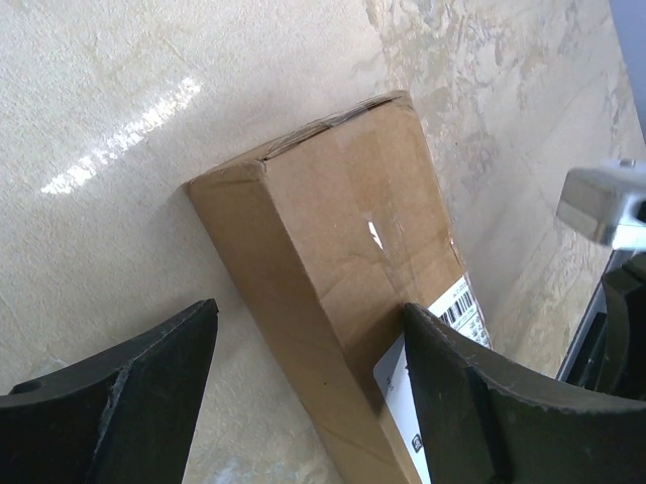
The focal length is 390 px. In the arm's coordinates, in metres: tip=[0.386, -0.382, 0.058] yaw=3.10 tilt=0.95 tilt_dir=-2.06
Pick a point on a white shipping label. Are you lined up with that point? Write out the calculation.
White shipping label: pixel (456, 307)
Spot straight below the gripper: (307, 310)
Error right in the picture ≈ 0.061 m
Error up in the picture ≈ -0.001 m
Picture right, in the arm's axes = (cos(yaw), sin(yaw)) = (cos(3.10), sin(3.10)) = (-0.999, 0.042)
Picture up, in the arm's axes = (-sin(yaw), cos(yaw)) = (-0.042, -0.999)
Move = error right × picture right + error up × picture up = 0.061 × (-0.999, 0.042) + (-0.001) × (-0.042, -0.999) = (-0.061, 0.004) m
Goal = tip + move = (0.386, -0.382) + (-0.061, 0.004) = (0.325, -0.378) m
Length of the move = √((-0.061)² + 0.004²) = 0.061 m
Lined up (within 0.02 m)? 0.061 ≥ 0.02, so no
